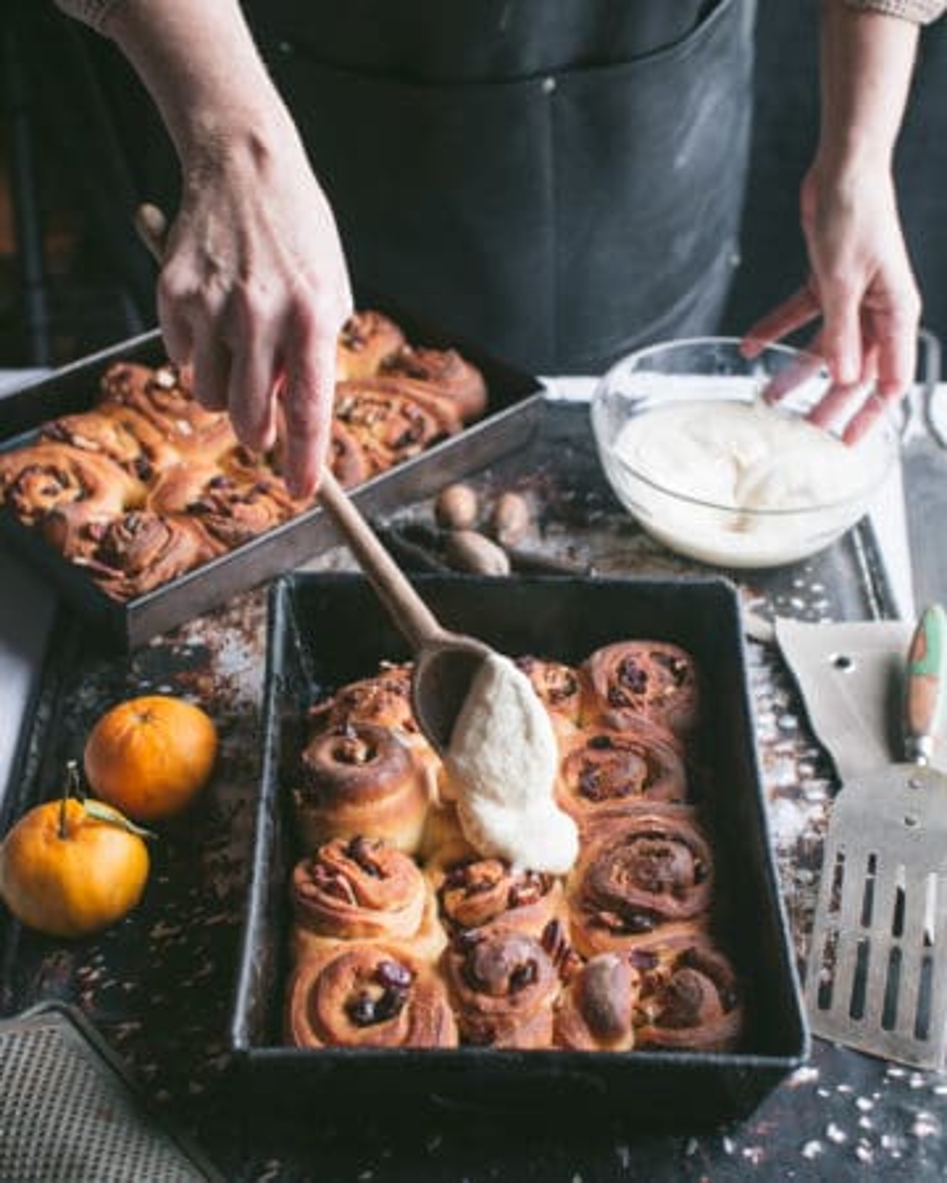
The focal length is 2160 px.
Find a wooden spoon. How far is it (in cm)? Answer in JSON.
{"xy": [388, 579], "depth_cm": 95.3}
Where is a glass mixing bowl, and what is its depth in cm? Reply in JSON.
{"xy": [732, 453], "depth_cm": 114.0}
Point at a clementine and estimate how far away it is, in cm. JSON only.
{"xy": [151, 755], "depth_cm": 96.2}
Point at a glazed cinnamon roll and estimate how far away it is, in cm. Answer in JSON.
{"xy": [132, 548], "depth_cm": 107.4}
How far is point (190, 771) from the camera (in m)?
0.972
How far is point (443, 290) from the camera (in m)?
1.309
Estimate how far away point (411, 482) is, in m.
1.159
